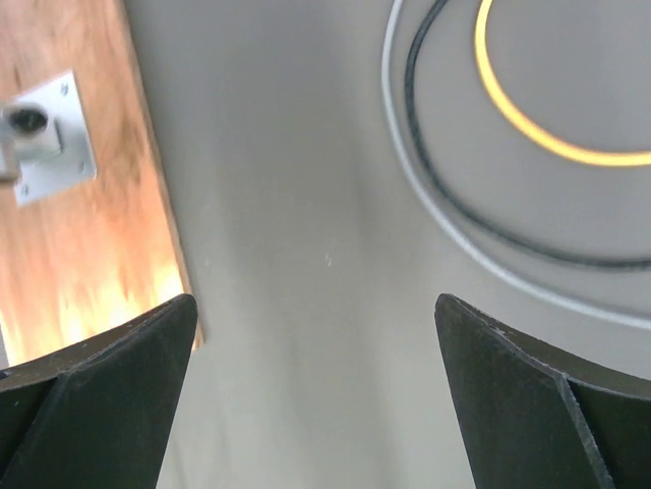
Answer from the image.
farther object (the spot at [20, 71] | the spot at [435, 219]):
the spot at [20, 71]
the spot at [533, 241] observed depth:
28cm
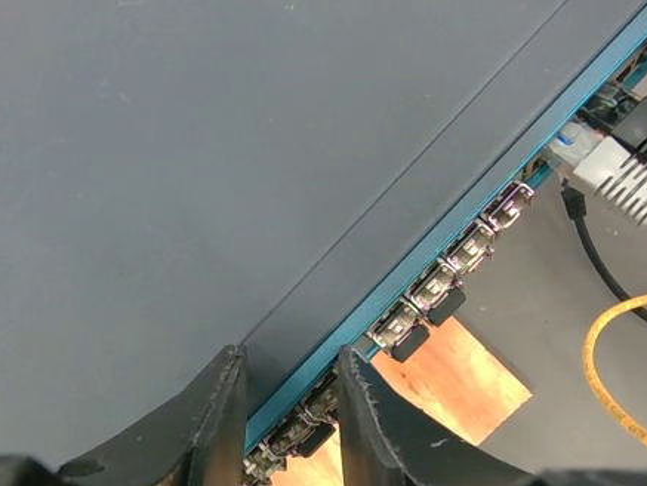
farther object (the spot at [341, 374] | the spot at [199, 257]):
the spot at [199, 257]
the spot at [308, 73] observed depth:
17cm
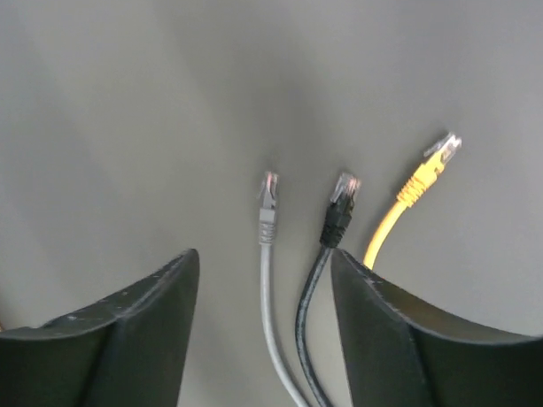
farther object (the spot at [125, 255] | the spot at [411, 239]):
the spot at [125, 255]
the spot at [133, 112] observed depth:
23cm
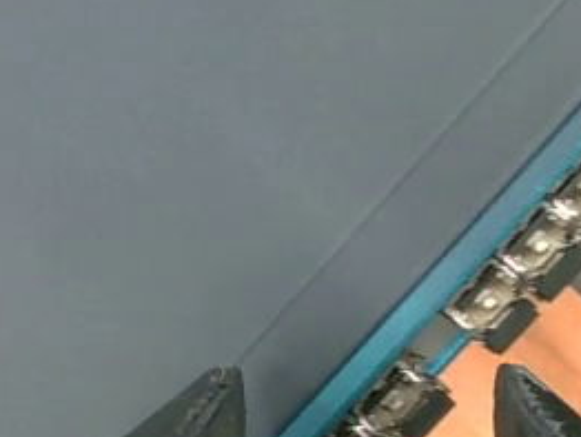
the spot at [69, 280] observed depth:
19cm
